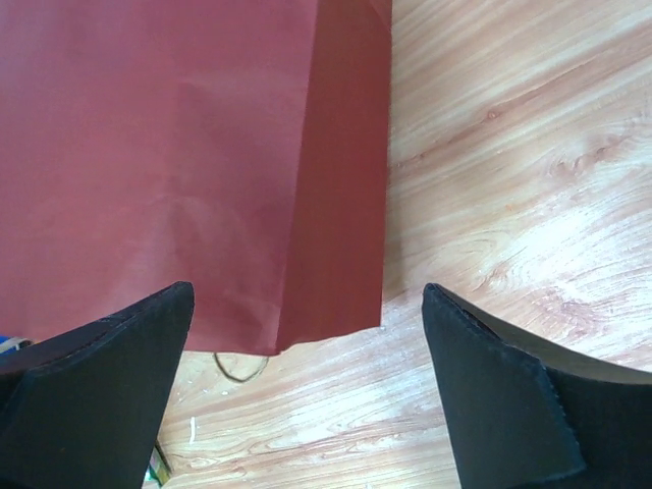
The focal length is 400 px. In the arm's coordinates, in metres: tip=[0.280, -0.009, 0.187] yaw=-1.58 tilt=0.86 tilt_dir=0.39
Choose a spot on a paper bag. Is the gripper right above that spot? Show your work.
Paper bag: at (198, 142)
Where the gripper would land: (408, 247)
Offset right in the image ≈ -0.084 m
Offset up in the image ≈ 0.066 m
Image right, in the arm's axes = (cos(yaw), sin(yaw)) = (cos(-1.58), sin(-1.58)) = (-0.009, -1.000)
Image up, in the arm's axes = (-sin(yaw), cos(yaw)) = (1.000, -0.009)
Move = offset right * image right + offset up * image up = -0.084 * (-0.009, -1.000) + 0.066 * (1.000, -0.009) = (0.067, 0.083) m
Target = tip + move = (0.280, -0.009) + (0.067, 0.083) = (0.347, 0.074) m
Distance to move = sqrt(0.067^2 + 0.083^2) = 0.107 m
Lined up (within 0.02 m)? 0.107 >= 0.02, so no
